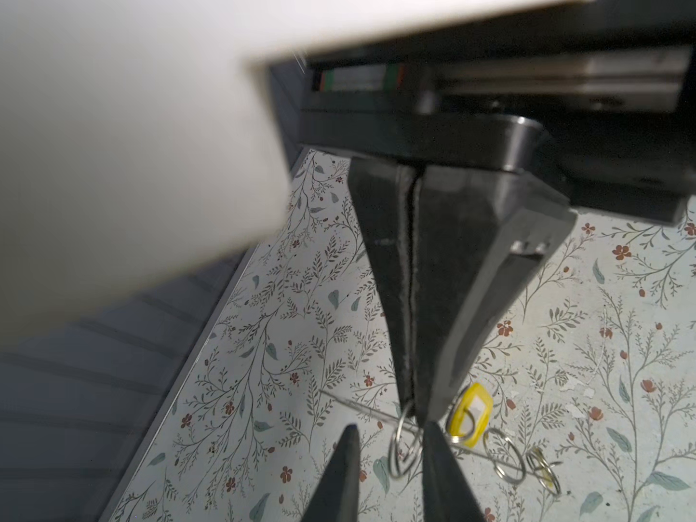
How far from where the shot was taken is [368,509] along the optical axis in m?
0.356

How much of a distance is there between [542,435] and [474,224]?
1.150 ft

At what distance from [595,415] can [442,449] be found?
331mm

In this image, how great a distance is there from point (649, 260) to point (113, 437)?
76.3cm

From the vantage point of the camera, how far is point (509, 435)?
0.325m

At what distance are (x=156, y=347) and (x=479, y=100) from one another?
24.42 inches

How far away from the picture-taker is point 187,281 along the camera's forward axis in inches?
23.24

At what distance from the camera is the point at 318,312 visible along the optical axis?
0.507 m

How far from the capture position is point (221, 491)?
444 mm

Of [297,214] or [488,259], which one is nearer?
[488,259]

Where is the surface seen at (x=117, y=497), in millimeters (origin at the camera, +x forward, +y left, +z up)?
(515, 324, -316)

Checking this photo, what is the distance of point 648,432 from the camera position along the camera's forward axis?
0.899 feet

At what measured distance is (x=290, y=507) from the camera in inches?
15.57

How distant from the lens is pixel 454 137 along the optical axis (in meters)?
0.063

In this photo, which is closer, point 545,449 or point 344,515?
point 344,515

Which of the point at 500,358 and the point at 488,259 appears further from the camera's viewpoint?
the point at 500,358

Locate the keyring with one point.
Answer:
[404,447]

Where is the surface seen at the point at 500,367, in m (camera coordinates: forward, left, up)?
(0.358, -0.178, -0.115)
